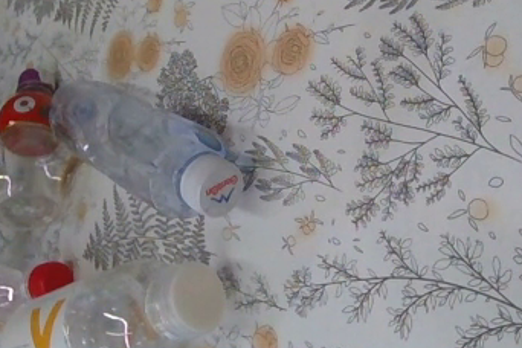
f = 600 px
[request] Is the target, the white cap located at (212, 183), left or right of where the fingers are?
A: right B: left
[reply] B
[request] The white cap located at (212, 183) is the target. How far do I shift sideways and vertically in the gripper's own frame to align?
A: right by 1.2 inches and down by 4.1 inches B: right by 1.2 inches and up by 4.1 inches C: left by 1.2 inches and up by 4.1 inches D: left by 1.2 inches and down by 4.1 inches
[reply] D
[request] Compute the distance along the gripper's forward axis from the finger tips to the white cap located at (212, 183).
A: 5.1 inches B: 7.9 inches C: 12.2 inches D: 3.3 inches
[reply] B
